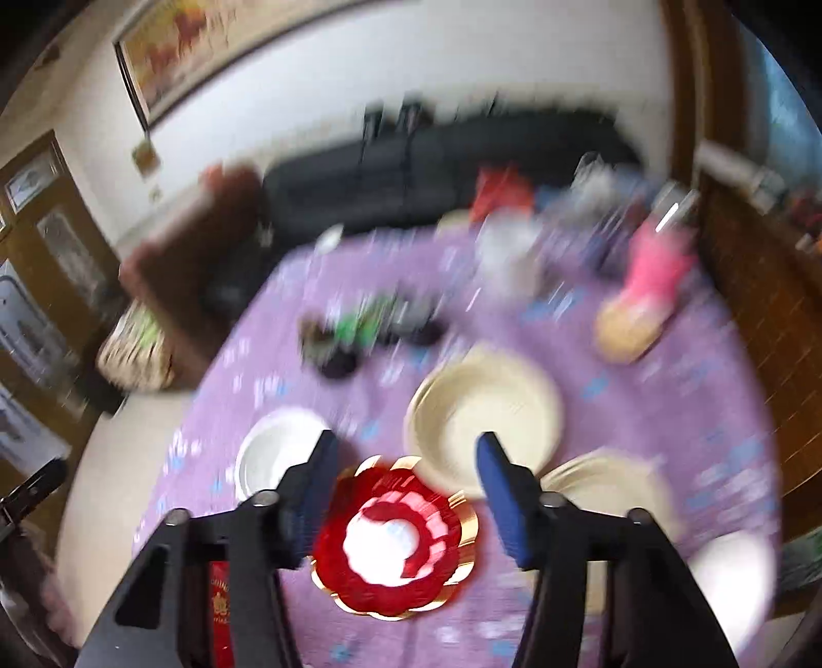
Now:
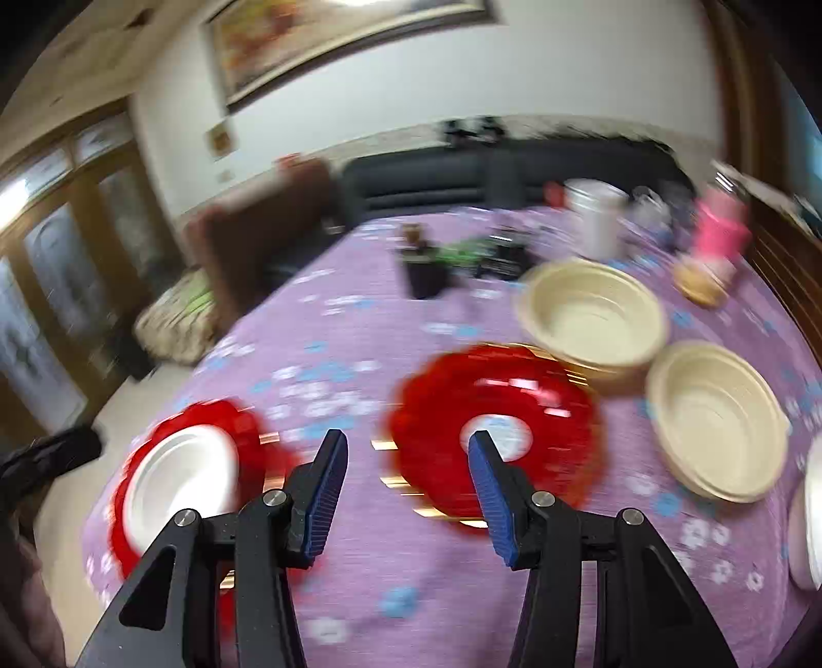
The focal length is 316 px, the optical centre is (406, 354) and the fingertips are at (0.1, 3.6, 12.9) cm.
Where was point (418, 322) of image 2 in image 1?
[327, 419]
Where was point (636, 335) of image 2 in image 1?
[525, 440]
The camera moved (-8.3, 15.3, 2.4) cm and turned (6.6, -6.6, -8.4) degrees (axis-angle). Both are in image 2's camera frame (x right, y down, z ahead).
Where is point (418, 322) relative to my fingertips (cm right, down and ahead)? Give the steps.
In image 1: (327, 419)
Lens distortion: small
Corrected for the turn = (327, 419) rotated by (-6.6, 6.6, 8.4) degrees = (352, 446)
Shift in y = 446 - 322 = 124 px
Pixels from centre = 446 - 354 = 92 px
Depth = (focal length * move down - pixels from centre * move ahead) / shift = (316 * 15.3 - 92 * 2.4) / 124 = (4834.8 - 220.8) / 124 = 4614 / 124 = 37.2 cm
Right of the camera = (x - centre x) * depth / focal length = (418 - 406) * 37.2 / 316 = 1.4 cm
Down from the camera = (y - centre y) * depth / focal length = (322 - 354) * 37.2 / 316 = -3.8 cm
From the fingertips = (right, down, depth) - fingertips = (1.4, -3.8, 37.2) - (0.1, 3.6, 12.9) = (1.3, -7.4, 24.3) cm
Is that point where the fingertips would close? no
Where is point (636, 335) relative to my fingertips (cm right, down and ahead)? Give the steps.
In image 1: (525, 440)
Lens distortion: too large to triangulate
Estimated depth ≈ 23.7 cm
Right of the camera ≈ 21.5 cm
Down from the camera ≈ -1.8 cm
From the fingertips = (right, down, depth) - fingertips = (21.5, -1.8, 23.7) - (0.1, 3.6, 12.9) = (21.4, -5.4, 10.8) cm
Is that point where the fingertips would close? no
